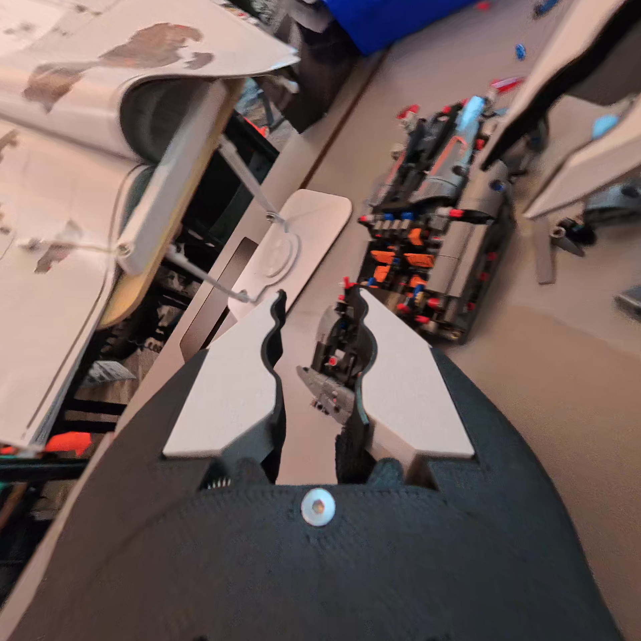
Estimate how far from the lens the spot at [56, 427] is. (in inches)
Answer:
The distance between the lens and the spot at [56, 427] is 70.1 in.
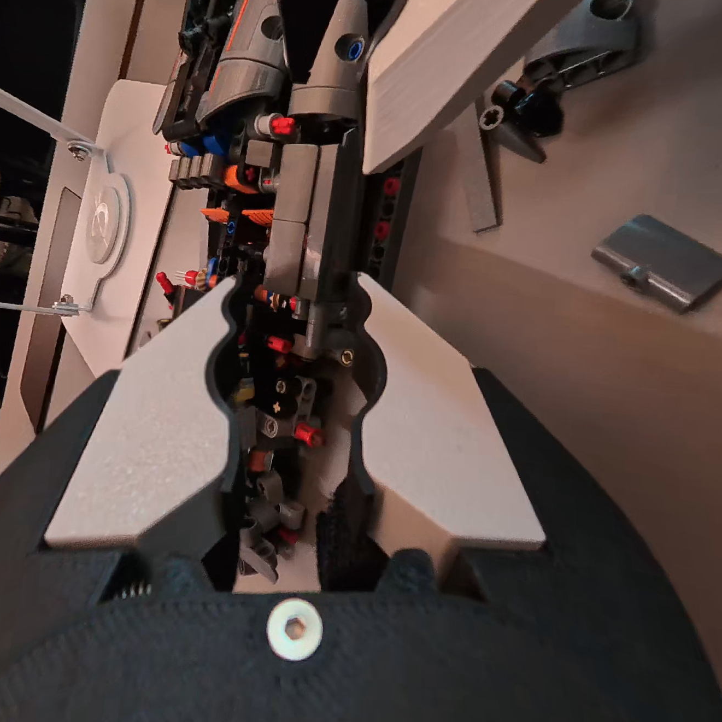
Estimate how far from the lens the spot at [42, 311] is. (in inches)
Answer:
The distance between the lens and the spot at [42, 311] is 11.9 in.
